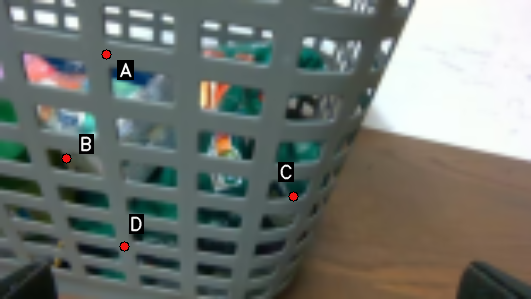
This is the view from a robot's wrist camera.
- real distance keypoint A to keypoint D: 11.7 centimetres
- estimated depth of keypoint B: 18.0 centimetres
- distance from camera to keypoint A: 13.4 centimetres
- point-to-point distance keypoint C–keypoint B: 12.0 centimetres
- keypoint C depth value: 19.5 centimetres
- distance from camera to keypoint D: 20.2 centimetres
